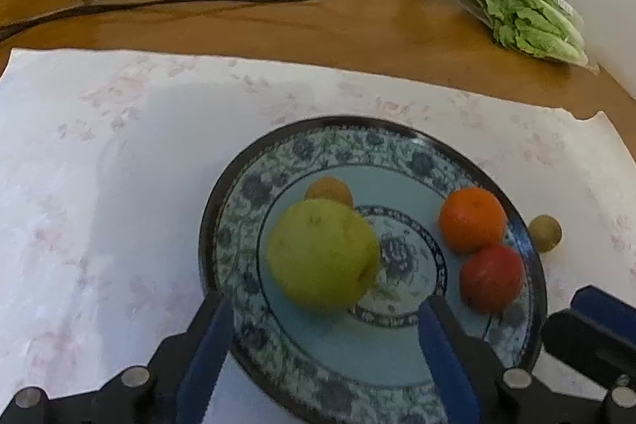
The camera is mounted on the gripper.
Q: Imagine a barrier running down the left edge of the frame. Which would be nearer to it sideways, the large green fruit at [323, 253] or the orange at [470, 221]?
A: the large green fruit
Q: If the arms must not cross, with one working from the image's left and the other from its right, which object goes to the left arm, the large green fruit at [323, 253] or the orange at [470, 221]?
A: the large green fruit
